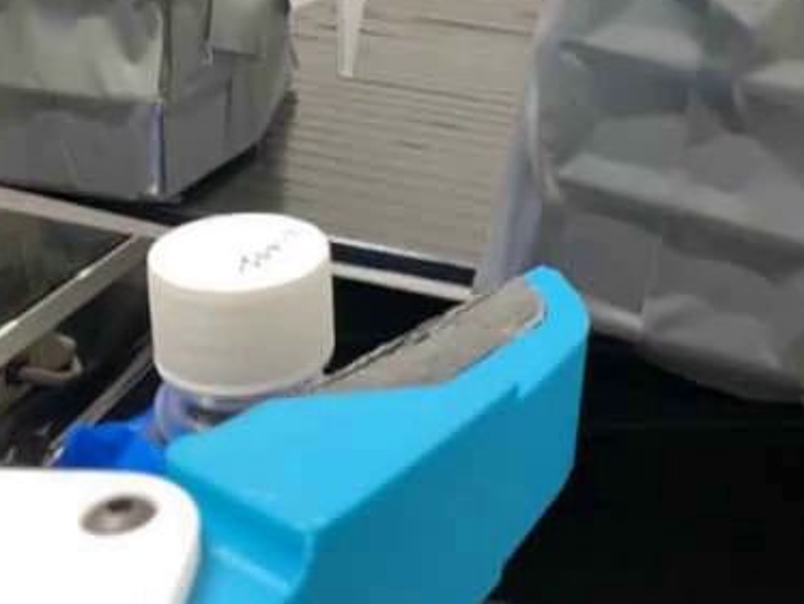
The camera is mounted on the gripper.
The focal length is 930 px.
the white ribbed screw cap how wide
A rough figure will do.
Approx. 4 cm

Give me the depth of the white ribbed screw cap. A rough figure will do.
Approx. 19 cm

